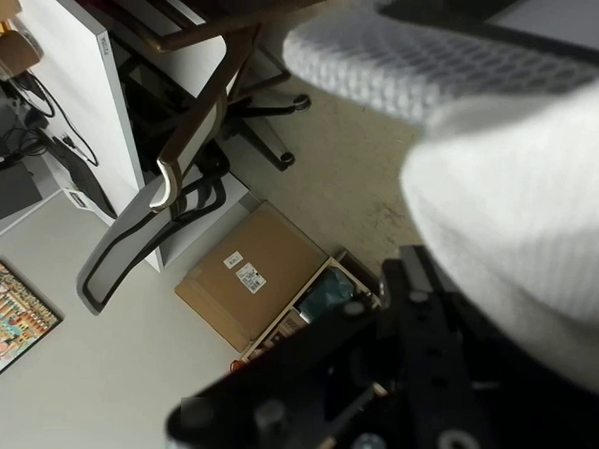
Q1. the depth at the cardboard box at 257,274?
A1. 2.32 meters

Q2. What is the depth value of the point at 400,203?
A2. 1.84 meters

